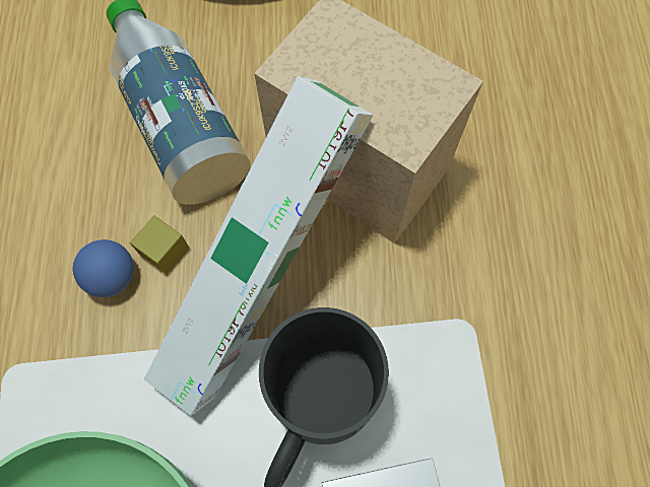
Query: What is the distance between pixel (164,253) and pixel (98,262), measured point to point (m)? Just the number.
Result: 0.046
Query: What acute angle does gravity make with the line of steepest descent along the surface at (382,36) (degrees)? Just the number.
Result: 90
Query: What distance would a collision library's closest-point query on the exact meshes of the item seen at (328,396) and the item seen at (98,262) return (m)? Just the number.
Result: 0.124
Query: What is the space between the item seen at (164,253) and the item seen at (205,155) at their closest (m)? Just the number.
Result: 0.018
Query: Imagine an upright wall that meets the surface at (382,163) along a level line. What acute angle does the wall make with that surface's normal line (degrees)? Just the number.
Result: 90
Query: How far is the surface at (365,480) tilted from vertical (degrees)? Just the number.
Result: 90
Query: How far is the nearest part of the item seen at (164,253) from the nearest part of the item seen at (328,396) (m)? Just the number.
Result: 0.112
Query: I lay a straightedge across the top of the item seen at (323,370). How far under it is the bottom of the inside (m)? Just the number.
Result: 0.085
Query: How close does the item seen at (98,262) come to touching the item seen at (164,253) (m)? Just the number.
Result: 0.005
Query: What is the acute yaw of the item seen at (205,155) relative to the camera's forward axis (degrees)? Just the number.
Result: 28
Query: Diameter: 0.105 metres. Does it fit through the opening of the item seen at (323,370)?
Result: no
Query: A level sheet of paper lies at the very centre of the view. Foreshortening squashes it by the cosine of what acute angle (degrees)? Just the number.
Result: 20
